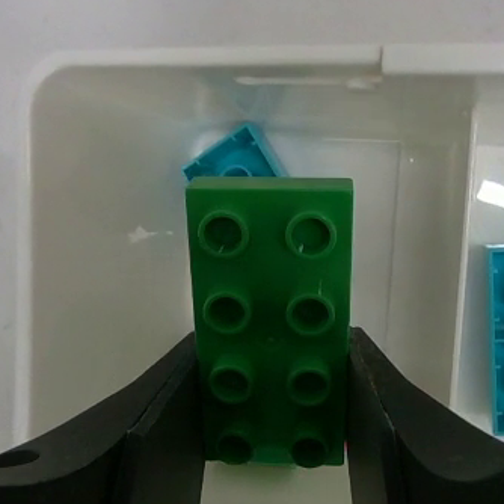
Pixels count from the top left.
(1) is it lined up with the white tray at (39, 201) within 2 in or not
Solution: no
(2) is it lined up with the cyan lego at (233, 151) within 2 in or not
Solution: yes
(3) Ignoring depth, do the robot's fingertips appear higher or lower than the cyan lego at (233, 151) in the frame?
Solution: lower
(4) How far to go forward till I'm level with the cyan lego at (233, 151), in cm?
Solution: 9.4 cm
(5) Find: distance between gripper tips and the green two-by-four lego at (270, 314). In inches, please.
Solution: 1.2 in
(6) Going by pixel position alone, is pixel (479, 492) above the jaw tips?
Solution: no
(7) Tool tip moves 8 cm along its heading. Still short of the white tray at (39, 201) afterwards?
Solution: no
